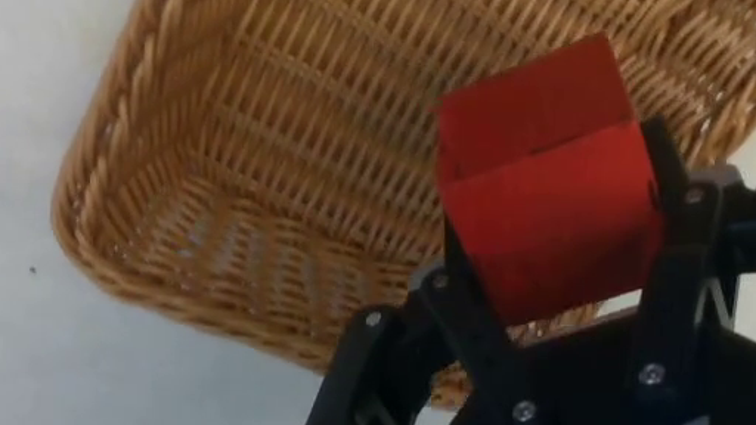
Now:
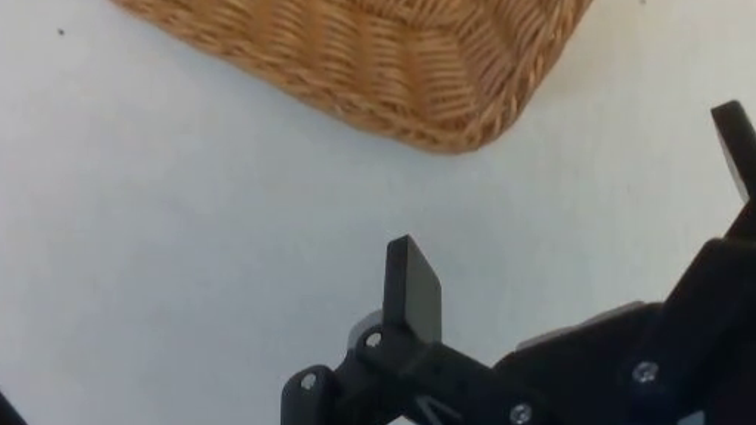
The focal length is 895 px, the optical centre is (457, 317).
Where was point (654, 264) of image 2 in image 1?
out of view
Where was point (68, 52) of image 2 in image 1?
[39, 287]
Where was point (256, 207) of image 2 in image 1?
[246, 423]
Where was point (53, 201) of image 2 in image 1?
[22, 424]
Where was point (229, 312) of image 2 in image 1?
out of view
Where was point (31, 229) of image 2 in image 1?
out of view
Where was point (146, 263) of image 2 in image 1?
out of view
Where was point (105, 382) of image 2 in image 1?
out of view
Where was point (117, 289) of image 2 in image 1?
out of view
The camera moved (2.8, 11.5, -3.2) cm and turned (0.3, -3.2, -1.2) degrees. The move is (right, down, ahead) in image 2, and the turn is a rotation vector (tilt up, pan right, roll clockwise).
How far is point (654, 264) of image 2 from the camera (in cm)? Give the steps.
Match in image 1: out of view, so can't triangulate
Depth ≈ 51.3 cm
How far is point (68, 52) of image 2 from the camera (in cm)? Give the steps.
Match in image 1: (39, 287)
Lens distortion: small
Corrected for the turn = (39, 287) rotated by (-0.3, 3.2, 1.2) degrees = (99, 284)
Shift in y = 284 - 52 = 232 px
Pixels from centre = 284 - 317 = -33 px
Depth = (focal length · move down - pixels from centre · move ahead) / shift = (895 · 11.5 - (-33) · (-3.2)) / 232 = (10292.5 - 105.6) / 232 = 10186.9 / 232 = 43.9 cm
